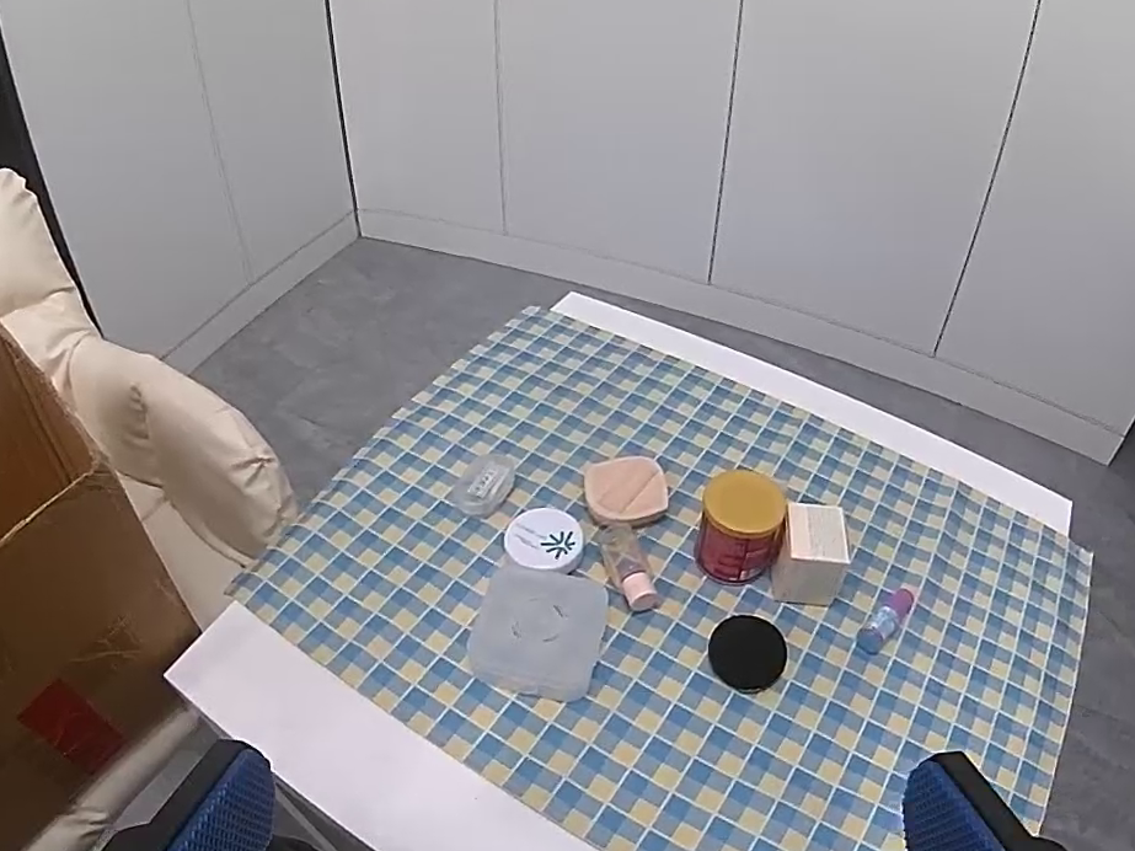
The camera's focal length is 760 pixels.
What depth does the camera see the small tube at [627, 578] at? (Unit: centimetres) 51.1
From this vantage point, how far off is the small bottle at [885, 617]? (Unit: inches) 19.4
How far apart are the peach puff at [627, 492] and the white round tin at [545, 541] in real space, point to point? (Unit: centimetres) 7.6
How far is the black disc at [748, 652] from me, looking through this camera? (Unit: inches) 19.2
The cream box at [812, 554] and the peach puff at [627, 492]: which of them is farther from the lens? peach puff
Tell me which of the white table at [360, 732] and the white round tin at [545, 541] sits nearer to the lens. white table
